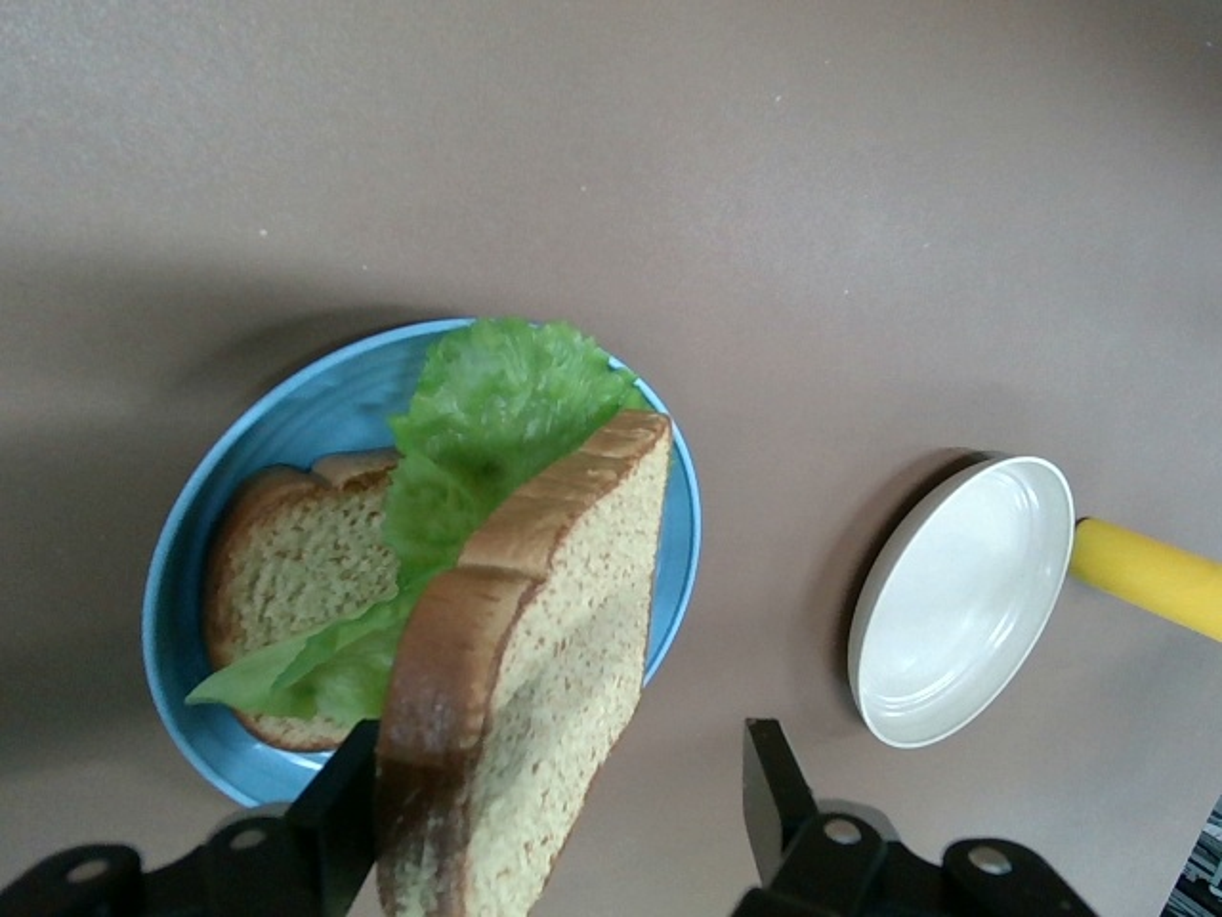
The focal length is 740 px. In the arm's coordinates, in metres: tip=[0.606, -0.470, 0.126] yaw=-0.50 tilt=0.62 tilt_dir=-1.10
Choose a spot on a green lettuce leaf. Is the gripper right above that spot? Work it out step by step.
Green lettuce leaf: at (501, 404)
Spot straight below the gripper: (570, 746)
Gap right in the image ~ 0.029 m (measured in the arm's xy plane; from this camera angle, the point appears left of the landing spot)
Gap up in the image ~ 0.045 m
Image right, in the arm's axes = (cos(yaw), sin(yaw)) = (cos(-0.50), sin(-0.50)) = (0.878, -0.479)
Image up, in the arm's axes = (-sin(yaw), cos(yaw)) = (0.479, 0.878)
Move = gap right * image right + gap up * image up = 0.029 * (0.878, -0.479) + 0.045 * (0.479, 0.878) = (0.047, 0.026) m
Target = tip + move = (0.606, -0.470) + (0.047, 0.026) = (0.653, -0.444) m
Distance to move = sqrt(0.047**2 + 0.026**2) = 0.054 m
Lined up (within 0.02 m)? 0.054 >= 0.02, so no
